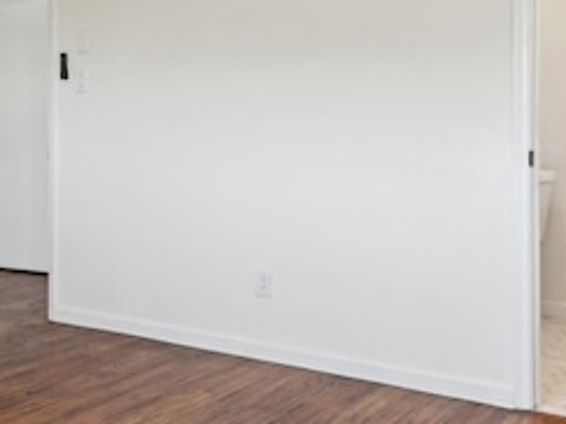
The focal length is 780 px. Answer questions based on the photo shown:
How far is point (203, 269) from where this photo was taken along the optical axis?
3.97 meters

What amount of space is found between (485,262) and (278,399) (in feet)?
3.28

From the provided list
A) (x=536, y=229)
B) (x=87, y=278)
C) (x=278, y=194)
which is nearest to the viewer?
(x=536, y=229)

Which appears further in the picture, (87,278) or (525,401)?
(87,278)

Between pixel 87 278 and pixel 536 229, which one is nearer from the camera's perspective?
pixel 536 229

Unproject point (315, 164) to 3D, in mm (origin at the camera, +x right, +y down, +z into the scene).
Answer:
(145, -226, 3572)

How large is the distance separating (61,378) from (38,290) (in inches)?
80.7

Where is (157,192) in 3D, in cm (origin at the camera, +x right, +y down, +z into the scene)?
(-67, -11, 408)

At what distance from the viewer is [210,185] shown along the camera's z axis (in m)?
3.90

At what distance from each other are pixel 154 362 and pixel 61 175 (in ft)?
4.31

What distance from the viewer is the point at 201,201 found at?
394cm

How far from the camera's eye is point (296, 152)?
3.62 metres

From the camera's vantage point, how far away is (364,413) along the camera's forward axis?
310cm

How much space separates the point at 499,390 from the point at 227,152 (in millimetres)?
1622

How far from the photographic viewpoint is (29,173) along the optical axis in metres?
5.85

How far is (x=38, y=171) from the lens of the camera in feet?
19.0

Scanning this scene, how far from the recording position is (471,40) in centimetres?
312

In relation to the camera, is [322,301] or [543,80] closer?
[322,301]

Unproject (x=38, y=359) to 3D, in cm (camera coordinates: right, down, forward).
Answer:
(-117, 69, 375)

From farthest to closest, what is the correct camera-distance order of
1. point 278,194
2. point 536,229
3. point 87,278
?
1. point 87,278
2. point 278,194
3. point 536,229

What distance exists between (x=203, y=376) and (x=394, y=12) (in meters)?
1.80

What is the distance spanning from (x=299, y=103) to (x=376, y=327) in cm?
105

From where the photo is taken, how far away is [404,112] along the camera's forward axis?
130 inches
